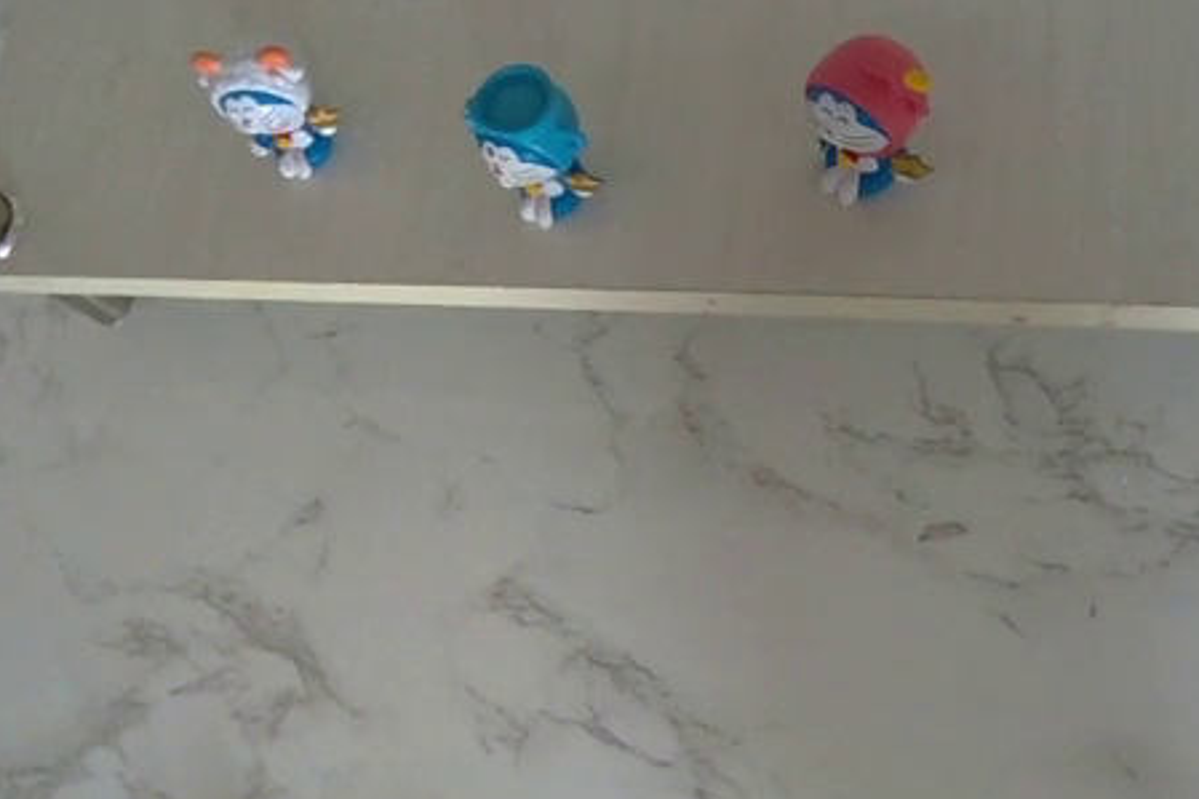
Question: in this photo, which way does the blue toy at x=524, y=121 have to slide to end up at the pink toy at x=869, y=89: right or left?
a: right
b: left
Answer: a

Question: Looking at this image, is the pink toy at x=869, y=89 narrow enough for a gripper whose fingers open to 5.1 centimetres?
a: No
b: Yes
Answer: b

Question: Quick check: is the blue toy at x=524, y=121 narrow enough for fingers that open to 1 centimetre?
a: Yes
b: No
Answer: b

